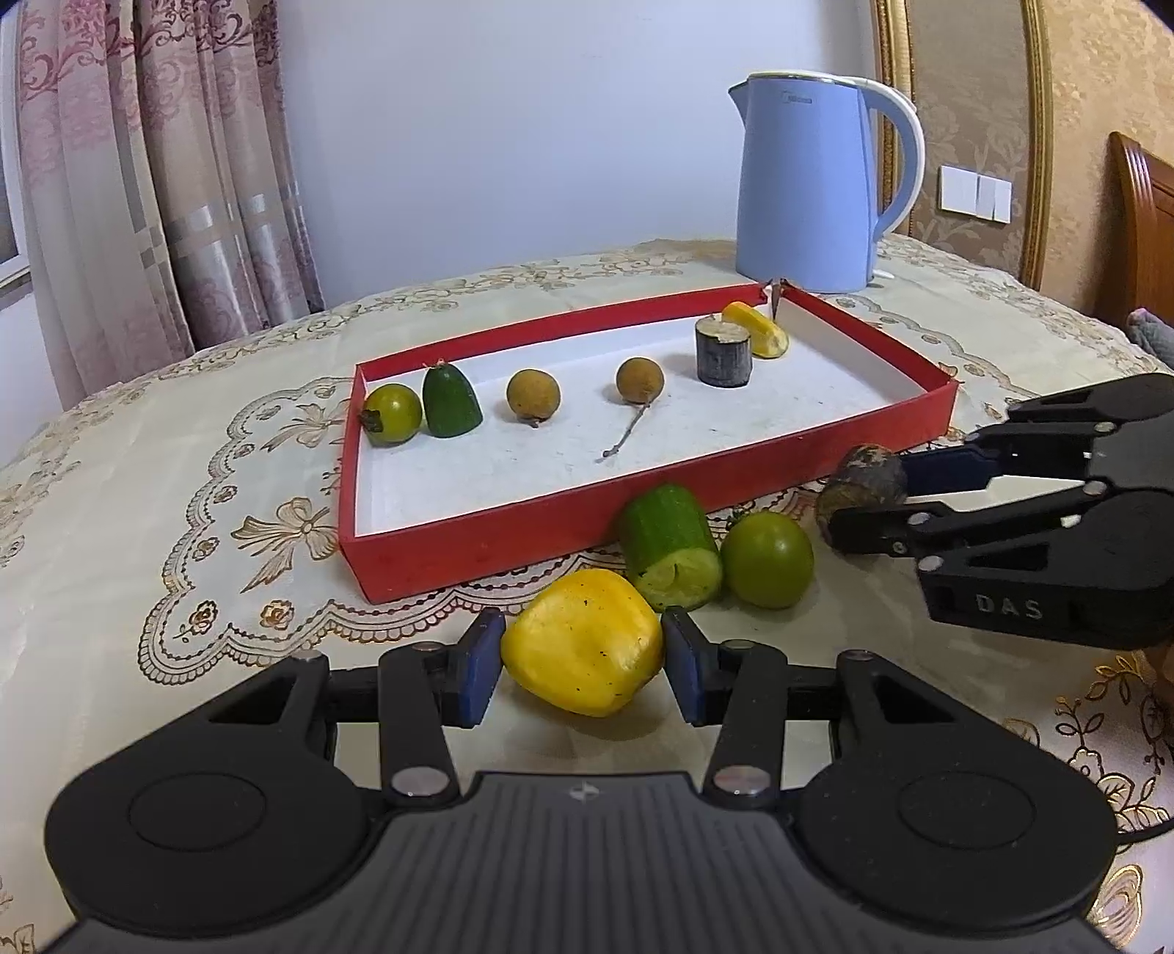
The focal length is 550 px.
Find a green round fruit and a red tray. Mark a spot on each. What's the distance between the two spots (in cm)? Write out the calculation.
Green round fruit: pixel (768, 561), depth ≈ 18.1 cm
Red tray: pixel (434, 555), depth ≈ 20.1 cm
Difference in the image plane ≈ 12.0 cm
Depth difference = 20.1 - 18.1 = 2.0 cm
Distance = √(difference in the image plane² + depth difference²) = √(12.0² + 2.0²) = 12.2 cm
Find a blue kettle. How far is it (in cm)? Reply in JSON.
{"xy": [808, 223], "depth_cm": 46.9}
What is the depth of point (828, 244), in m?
0.476
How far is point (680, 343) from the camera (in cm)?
38.5
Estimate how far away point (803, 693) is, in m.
0.090
